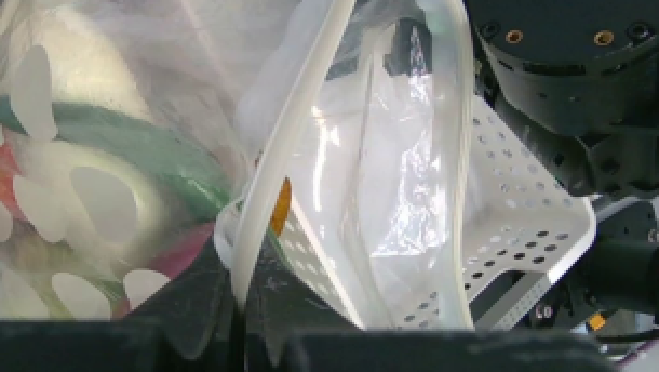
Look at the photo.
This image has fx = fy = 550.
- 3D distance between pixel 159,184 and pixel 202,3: 2.0in
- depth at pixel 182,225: 5.8in
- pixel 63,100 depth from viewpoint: 5.9in
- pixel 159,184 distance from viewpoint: 5.8in
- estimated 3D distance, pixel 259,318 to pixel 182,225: 2.9in
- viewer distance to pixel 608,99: 7.0in
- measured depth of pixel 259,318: 3.2in
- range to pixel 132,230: 6.2in
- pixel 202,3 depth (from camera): 5.3in
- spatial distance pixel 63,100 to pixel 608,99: 6.4in
